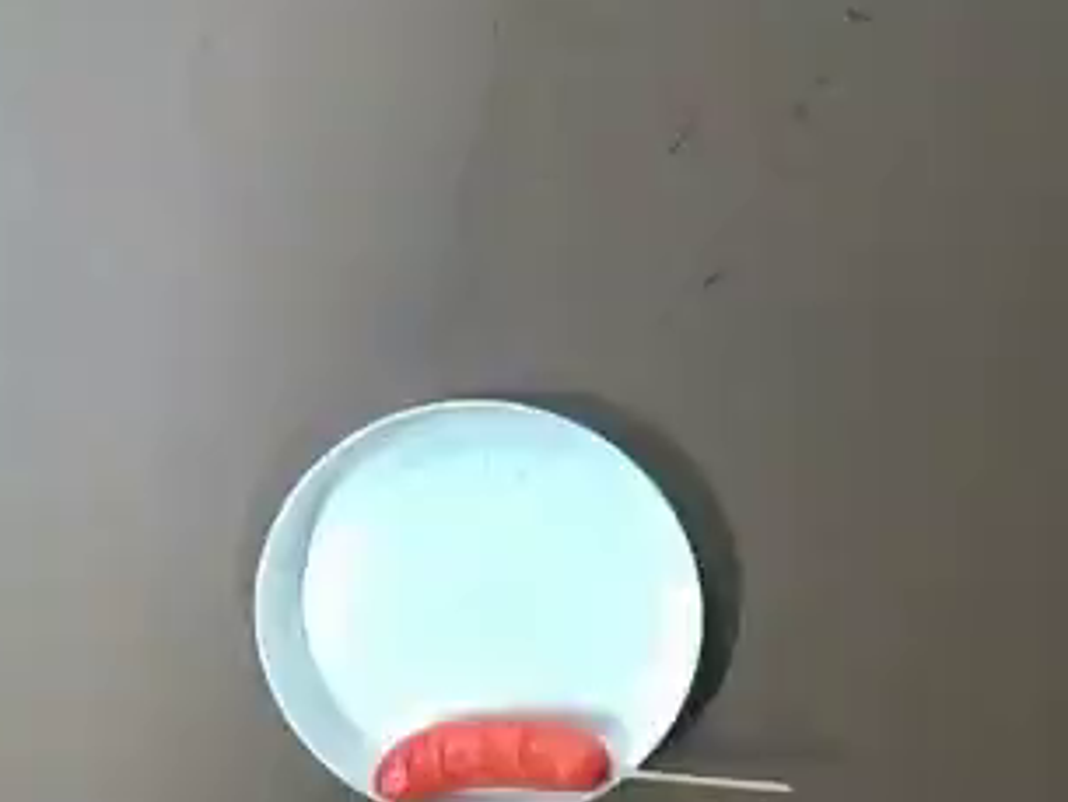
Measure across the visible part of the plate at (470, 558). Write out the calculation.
Real span ≈ 18.2 cm
Edge pixels: (258, 619), (697, 577)
Apparent span = √((697 - 258)² + (619 - 577)²) = 441 px
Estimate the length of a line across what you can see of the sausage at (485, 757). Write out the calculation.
Real span ≈ 9.3 cm
Edge pixels: (381, 766), (604, 748)
Apparent span = √((604 - 381)² + (766 - 748)²) = 224 px
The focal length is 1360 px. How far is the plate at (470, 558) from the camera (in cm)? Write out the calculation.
Distance from the camera = focal length × real span / apparent span = 1360 × 18.2 / 441 = 56.1 cm
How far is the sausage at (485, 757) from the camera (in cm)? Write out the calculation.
Distance from the camera = focal length × real span / apparent span = 1360 × 9.3 / 224 = 56.5 cm
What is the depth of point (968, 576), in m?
0.568
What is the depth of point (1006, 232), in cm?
54.5
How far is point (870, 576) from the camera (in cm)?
56.9
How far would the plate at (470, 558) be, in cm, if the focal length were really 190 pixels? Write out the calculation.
Distance from the camera = focal length × real span / apparent span = 190 × 18.2 / 441 = 7.8 cm
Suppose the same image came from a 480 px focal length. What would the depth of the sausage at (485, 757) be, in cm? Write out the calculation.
Distance from the camera = focal length × real span / apparent span = 480 × 9.3 / 224 = 19.9 cm
